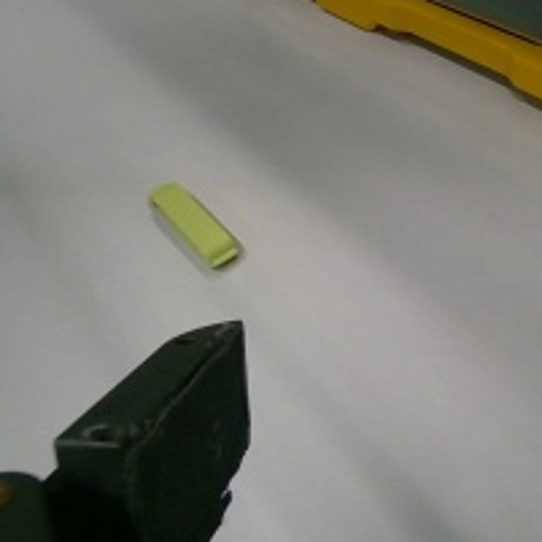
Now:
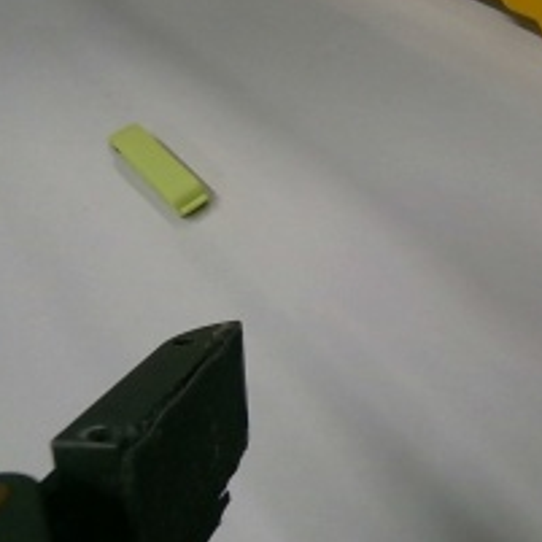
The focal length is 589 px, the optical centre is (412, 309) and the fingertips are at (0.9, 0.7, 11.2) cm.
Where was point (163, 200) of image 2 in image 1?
[196, 253]
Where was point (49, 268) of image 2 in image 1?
[88, 309]
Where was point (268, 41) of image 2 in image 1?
[298, 109]
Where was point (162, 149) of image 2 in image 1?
[198, 206]
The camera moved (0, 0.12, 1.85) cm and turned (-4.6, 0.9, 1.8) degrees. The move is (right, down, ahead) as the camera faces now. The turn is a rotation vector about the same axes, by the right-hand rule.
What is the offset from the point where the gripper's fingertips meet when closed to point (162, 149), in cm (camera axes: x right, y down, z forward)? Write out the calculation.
In image 1: (198, 206)
Lens distortion: small
With the camera's turn undone = (198, 206) rotated by (4.6, -0.9, -1.8) degrees = (180, 163)
Shift in x = 180 - 162 = 18 px
Pixels from centre = 180 - 412 = -232 px
Depth = (focal length × move right - pixels from centre × move ahead) / shift = (589 × 0 - (-232) × 1.85) / 18 = (0 - (-429.2)) / 18 = 429.2 / 18 = 23.8 cm
Right of the camera = (x - centre x) × depth / focal length = (162 - 412) × 23.8 / 589 = -10.1 cm
Down from the camera = (y - centre y) × depth / focal length = (149 - 309) × 23.8 / 589 = -6.5 cm
From the fingertips = (right, down, depth) - fingertips = (-10.1, -6.5, 23.8) - (0.9, 0.7, 11.2) = (-11.0, -7.2, 12.6) cm
If I closed now, would that point be between the fingertips? no
